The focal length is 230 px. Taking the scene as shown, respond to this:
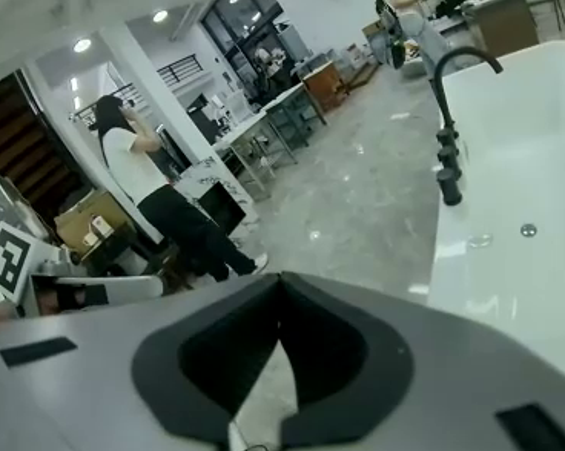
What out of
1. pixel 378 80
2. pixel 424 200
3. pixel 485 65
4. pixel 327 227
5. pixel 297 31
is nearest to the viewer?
pixel 485 65

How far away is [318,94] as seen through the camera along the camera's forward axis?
146.34 inches

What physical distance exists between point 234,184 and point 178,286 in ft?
3.646

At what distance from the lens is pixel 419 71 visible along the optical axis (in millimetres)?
2462

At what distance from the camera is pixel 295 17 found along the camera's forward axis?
14.506 ft

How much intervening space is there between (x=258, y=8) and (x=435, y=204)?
650.6 centimetres

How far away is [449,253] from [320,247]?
112.3 cm

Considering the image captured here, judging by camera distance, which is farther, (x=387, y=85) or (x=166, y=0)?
(x=387, y=85)

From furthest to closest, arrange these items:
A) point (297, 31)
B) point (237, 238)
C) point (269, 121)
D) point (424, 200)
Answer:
point (297, 31), point (269, 121), point (237, 238), point (424, 200)

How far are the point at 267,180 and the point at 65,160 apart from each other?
3.096 meters

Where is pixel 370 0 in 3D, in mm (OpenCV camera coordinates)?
(2153, -5051, 3540)

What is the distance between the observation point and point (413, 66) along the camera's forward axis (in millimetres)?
2451

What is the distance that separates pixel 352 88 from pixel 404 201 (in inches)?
145.02

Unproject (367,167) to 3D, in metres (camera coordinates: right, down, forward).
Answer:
(0.728, -0.464, 1.857)

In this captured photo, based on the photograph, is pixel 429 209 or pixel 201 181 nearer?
pixel 429 209

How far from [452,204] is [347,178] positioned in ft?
4.849

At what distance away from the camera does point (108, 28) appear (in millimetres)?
1421

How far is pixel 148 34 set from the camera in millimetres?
5006

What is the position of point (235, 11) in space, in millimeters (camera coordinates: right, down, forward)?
(-1328, -5752, 4513)

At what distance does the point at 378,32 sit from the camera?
12.790ft

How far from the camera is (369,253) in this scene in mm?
1280

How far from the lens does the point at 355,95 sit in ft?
11.837

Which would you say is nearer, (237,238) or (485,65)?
(485,65)
